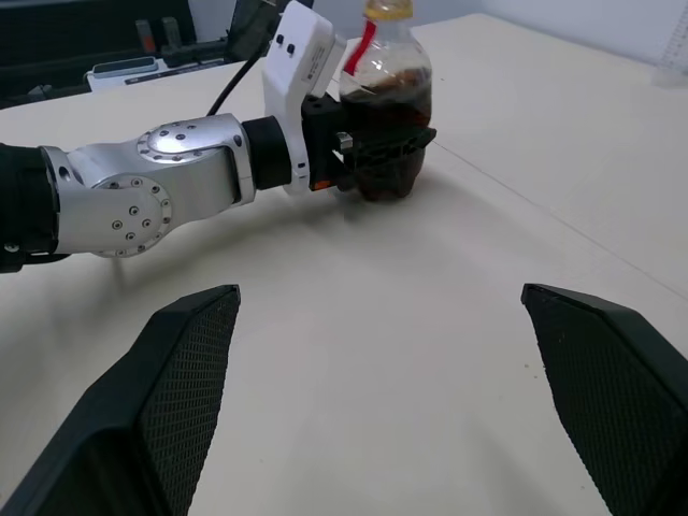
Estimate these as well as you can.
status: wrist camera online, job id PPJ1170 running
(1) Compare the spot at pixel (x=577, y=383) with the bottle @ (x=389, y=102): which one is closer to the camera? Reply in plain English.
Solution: It looks like the spot at pixel (x=577, y=383) is nearer.
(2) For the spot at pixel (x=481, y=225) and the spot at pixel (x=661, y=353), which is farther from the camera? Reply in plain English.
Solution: That would be the spot at pixel (x=481, y=225).
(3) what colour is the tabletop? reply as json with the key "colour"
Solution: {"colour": "white"}
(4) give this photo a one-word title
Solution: grasping
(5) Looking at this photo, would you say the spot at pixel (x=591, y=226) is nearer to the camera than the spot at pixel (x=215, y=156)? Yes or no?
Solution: No
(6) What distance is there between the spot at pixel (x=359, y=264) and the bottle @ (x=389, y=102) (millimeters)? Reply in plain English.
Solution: The distance is about 117 mm.
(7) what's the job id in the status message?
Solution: it's PPJ1170
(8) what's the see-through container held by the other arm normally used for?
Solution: it's normally used for holding drinks or other liquids.
